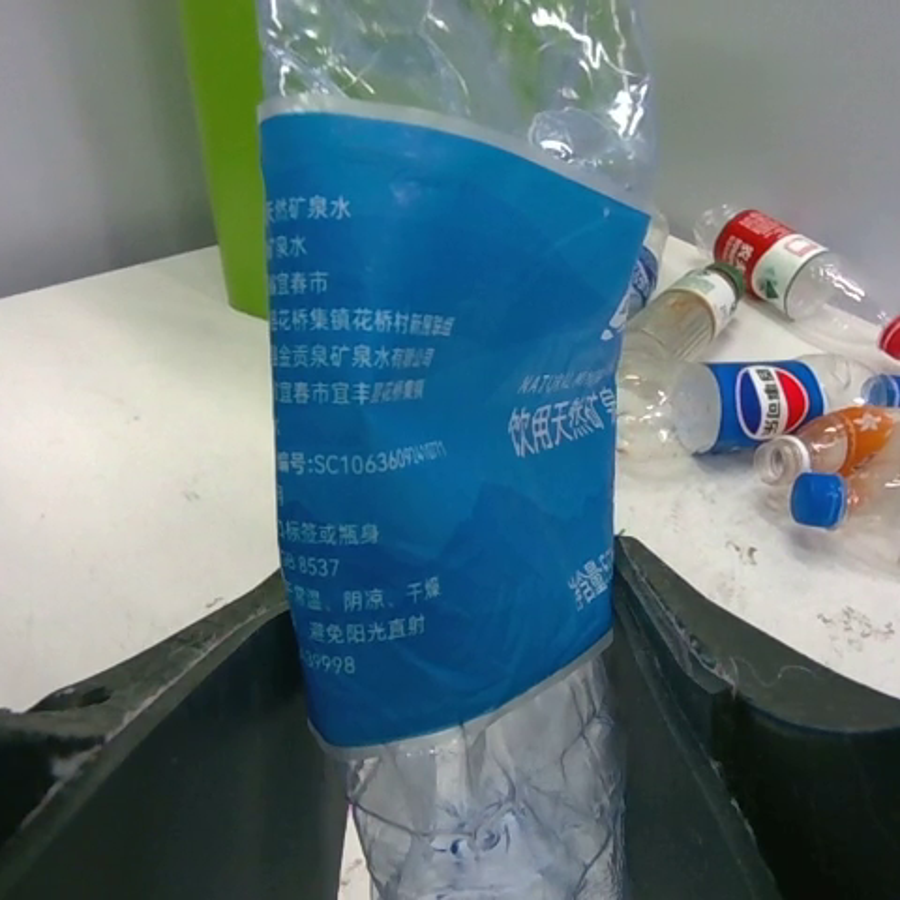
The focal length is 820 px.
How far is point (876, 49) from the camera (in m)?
0.631
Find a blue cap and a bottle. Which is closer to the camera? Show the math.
Blue cap: at (820, 488), depth ≈ 44.1 cm
Bottle: at (797, 276), depth ≈ 66.3 cm
Compare the depths: 44.1 < 66.3
Closer: blue cap
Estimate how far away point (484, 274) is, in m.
0.086
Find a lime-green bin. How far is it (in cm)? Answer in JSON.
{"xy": [235, 79], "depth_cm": 50.3}
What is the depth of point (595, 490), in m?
0.104
